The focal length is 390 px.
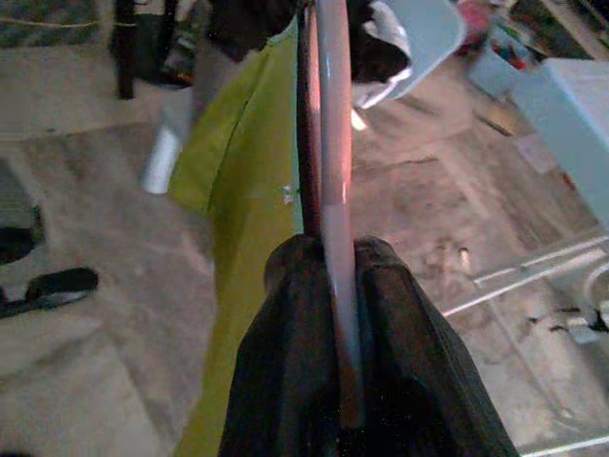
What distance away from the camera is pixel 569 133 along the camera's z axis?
371 millimetres

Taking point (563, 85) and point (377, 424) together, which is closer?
point (377, 424)

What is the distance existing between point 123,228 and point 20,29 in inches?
24.65

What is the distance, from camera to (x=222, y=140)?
337 millimetres

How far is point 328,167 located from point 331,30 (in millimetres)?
30

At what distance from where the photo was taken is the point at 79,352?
75.9cm

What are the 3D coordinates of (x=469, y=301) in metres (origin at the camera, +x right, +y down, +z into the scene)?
(0.378, 0.180, 0.870)

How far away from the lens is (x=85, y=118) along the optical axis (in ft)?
3.18

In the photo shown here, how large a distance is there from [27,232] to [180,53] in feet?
2.41

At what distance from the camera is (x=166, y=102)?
0.78 metres

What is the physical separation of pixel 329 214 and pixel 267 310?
0.073ft

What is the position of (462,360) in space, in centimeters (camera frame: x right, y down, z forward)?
(2.6, 2.3, 6.2)

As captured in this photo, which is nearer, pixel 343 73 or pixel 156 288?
pixel 343 73

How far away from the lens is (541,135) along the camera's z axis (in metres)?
0.39

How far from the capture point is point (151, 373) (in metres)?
0.79

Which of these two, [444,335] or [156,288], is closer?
[444,335]

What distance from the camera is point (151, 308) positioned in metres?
0.84
